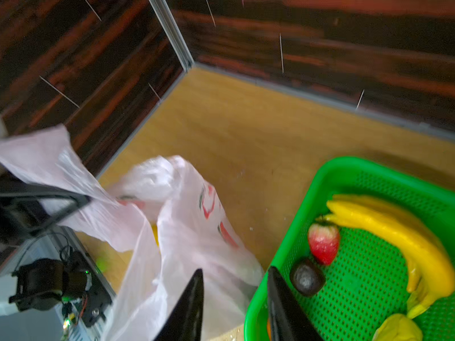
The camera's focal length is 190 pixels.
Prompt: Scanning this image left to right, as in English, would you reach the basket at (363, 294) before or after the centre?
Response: after

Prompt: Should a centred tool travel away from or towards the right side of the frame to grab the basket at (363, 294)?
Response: towards

